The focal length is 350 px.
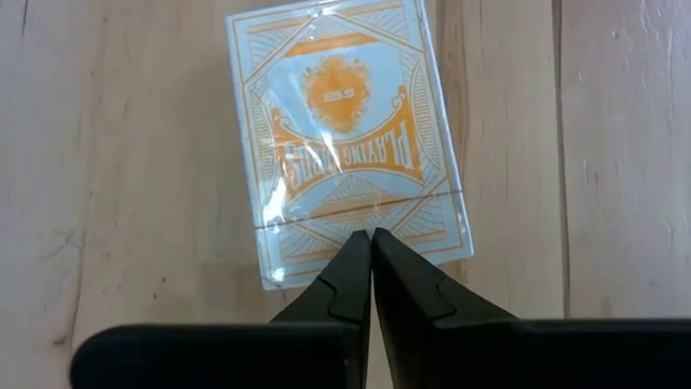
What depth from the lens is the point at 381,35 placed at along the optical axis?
0.100 m

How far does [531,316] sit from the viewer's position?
111mm

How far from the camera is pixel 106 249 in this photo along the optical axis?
11.4cm

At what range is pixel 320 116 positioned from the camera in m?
0.100

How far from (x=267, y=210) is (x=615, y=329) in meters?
0.081

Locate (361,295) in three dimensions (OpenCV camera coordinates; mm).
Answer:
(3, 19, 67)

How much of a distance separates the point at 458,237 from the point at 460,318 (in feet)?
0.145

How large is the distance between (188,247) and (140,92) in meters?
0.052

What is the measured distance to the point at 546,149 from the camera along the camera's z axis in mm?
110

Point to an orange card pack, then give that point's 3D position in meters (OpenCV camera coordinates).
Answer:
(346, 142), at (0.001, -0.015, 0.101)

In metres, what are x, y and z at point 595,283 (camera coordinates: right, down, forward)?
(0.080, 0.028, 0.110)

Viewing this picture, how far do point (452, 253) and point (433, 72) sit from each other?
5.2cm

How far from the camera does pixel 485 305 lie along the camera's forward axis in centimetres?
6.2

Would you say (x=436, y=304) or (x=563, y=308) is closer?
(x=436, y=304)

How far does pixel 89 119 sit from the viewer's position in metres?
0.113

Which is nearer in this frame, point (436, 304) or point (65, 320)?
point (436, 304)

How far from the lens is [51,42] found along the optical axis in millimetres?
112
